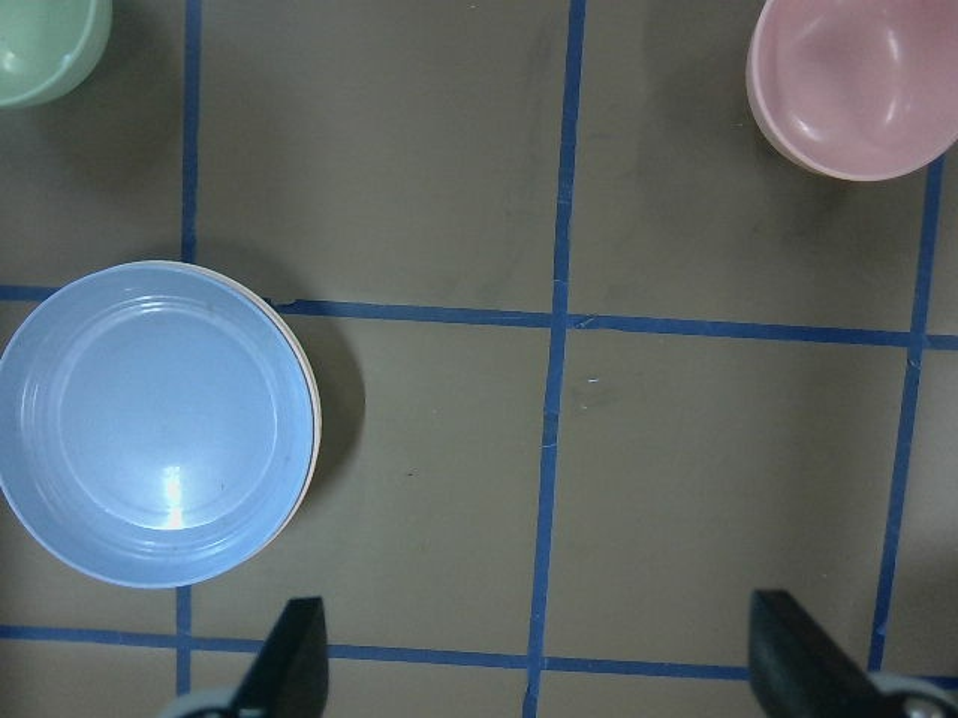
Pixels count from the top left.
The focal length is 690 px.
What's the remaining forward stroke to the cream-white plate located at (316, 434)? 28.0 centimetres.
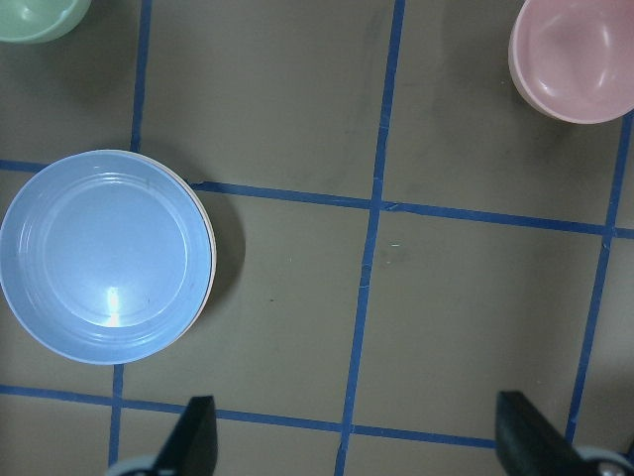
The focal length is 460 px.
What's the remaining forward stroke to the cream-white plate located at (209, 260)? 28.9 centimetres.
